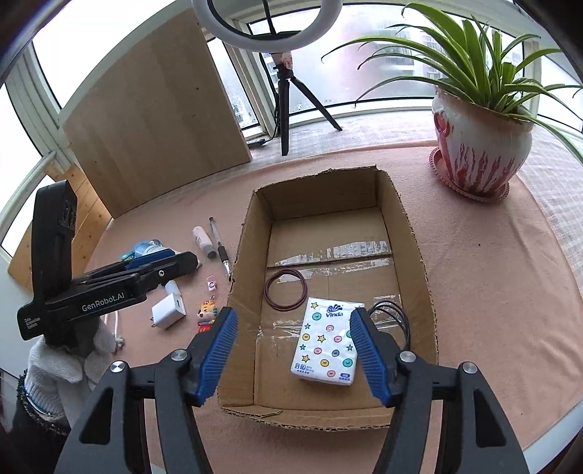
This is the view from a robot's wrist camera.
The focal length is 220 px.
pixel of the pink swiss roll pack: No pink swiss roll pack in this image.
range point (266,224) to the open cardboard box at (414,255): 193 millimetres.
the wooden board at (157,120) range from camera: 384 millimetres.
